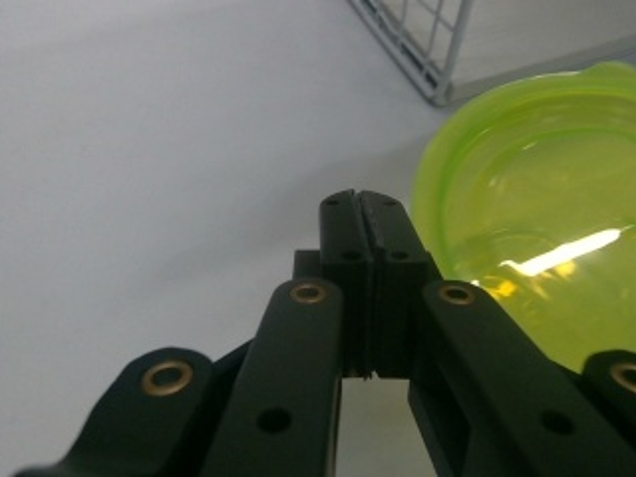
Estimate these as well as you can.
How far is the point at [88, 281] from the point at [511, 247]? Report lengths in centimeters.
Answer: They're about 15.6 centimeters apart.
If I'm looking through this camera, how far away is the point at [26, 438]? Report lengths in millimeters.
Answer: Roughly 134 millimeters.
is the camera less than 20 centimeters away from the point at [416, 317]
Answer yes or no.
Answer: yes
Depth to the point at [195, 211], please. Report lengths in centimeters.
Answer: Somewhere near 17.6 centimeters.
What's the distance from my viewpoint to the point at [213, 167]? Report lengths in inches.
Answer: That's 7.4 inches.
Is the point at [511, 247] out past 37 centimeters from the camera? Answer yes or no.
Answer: no
